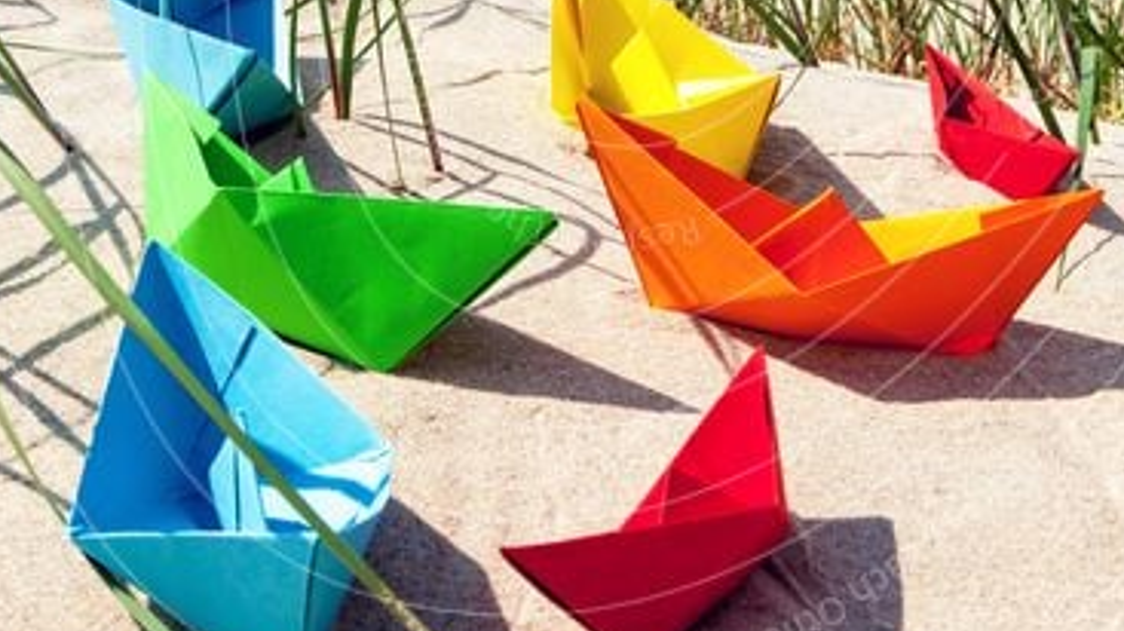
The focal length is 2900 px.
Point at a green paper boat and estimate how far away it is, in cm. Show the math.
Position in the image: (320, 240)
Endpoints: (145, 179), (476, 295)
Apparent span = sqrt((476 - 145)**2 + (295 - 179)**2) = 351 px
Real span ~ 13.8 cm
Distance = focal length * real span / apparent span = 2900 * 13.8 / 351 = 114.0 cm
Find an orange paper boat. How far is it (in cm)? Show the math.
Position in the image: (825, 249)
Endpoints: (617, 212), (1033, 286)
Apparent span = sqrt((1033 - 617)**2 + (286 - 212)**2) = 423 px
Real span ~ 17.1 cm
Distance = focal length * real span / apparent span = 2900 * 17.1 / 423 = 117.2 cm
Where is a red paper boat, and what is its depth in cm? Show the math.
Position in the image: (678, 531)
Endpoints: (586, 623), (776, 427)
Apparent span = sqrt((776 - 586)**2 + (623 - 427)**2) = 273 px
Real span ~ 9.5 cm
Distance = focal length * real span / apparent span = 2900 * 9.5 / 273 = 100.9 cm
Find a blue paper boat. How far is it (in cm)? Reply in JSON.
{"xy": [215, 491], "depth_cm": 103.3}
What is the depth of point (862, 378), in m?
1.171
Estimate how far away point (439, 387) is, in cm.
115.3
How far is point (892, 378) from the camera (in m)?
1.169
